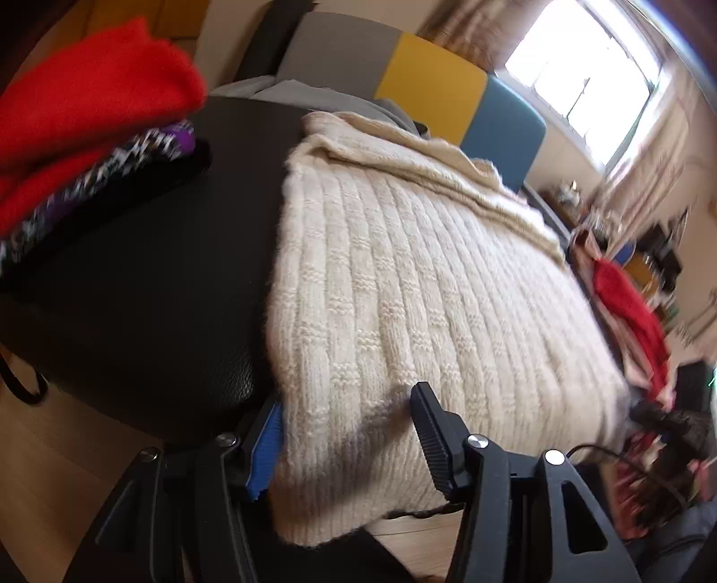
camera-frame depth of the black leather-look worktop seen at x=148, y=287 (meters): 0.12
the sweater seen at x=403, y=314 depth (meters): 0.16
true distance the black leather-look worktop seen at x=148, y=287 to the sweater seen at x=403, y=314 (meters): 0.15
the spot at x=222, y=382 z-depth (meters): 0.11
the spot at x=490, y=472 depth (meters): 0.06
